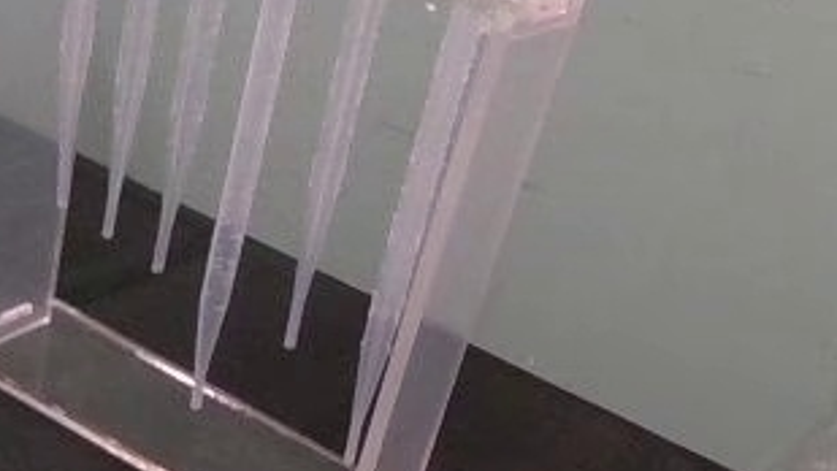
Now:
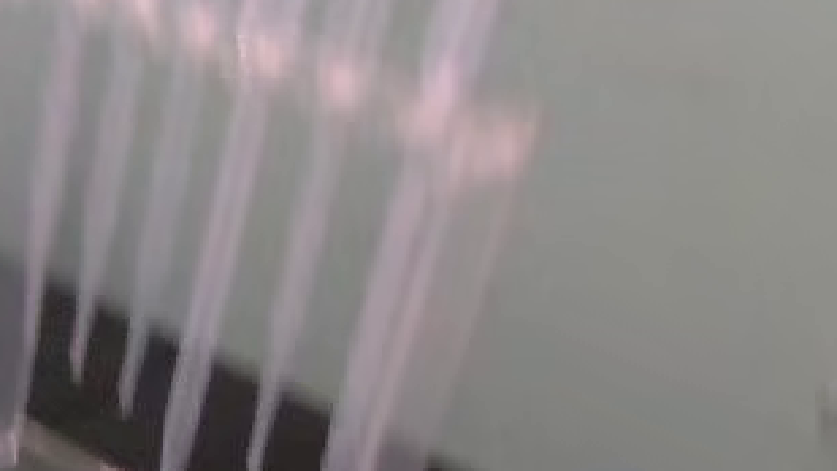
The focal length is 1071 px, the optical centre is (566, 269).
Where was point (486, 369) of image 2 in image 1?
[519, 260]
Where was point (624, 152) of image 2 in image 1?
[666, 38]
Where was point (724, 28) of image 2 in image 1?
out of view
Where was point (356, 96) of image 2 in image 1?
out of view
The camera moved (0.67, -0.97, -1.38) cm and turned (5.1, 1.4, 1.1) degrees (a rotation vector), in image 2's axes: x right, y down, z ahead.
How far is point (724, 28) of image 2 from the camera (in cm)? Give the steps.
In image 1: out of view, so can't triangulate
Depth by eye ≈ 63.4 cm
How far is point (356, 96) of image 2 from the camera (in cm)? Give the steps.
In image 1: out of view, so can't triangulate
Depth by eye ≈ 27.1 cm
